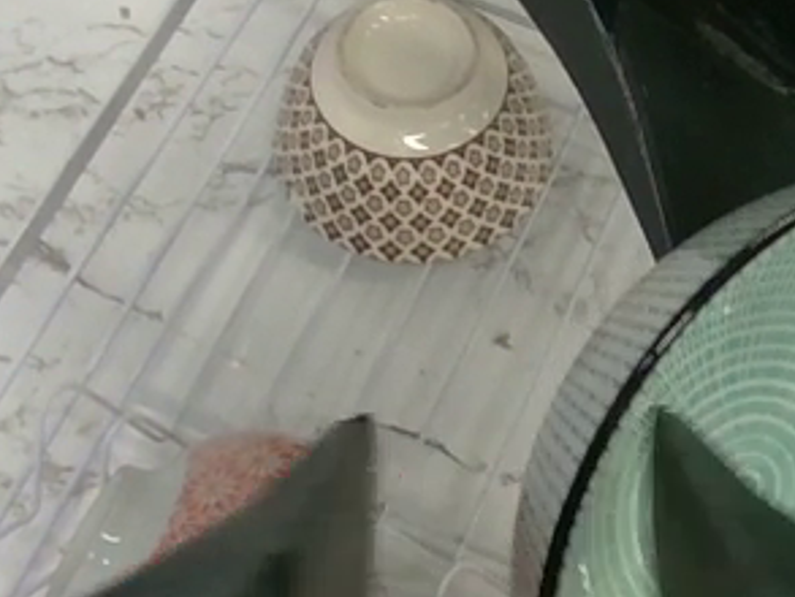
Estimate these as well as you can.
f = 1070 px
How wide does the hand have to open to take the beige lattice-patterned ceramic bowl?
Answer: Approx. 10.6 centimetres
